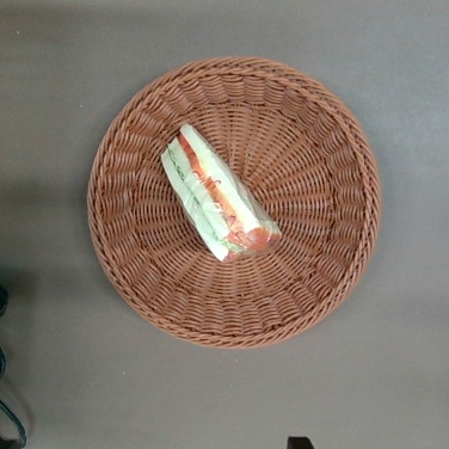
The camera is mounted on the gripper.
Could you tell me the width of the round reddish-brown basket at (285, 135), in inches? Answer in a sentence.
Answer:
That'd be about 11 inches.
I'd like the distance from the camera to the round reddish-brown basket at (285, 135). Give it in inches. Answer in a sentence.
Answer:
I'd say 19 inches.
